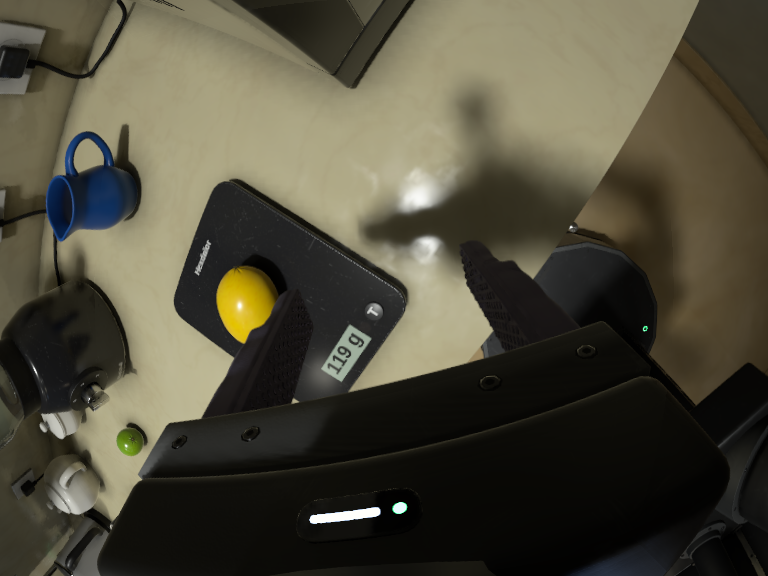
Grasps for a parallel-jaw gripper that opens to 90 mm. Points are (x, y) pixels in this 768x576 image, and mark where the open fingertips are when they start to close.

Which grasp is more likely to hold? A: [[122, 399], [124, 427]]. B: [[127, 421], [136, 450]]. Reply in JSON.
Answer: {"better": "B", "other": "finger_hits_object"}

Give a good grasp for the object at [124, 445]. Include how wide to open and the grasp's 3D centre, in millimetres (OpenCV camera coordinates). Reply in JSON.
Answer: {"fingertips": [[121, 422], [148, 453]], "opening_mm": 67, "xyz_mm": [-408, 245, 472]}

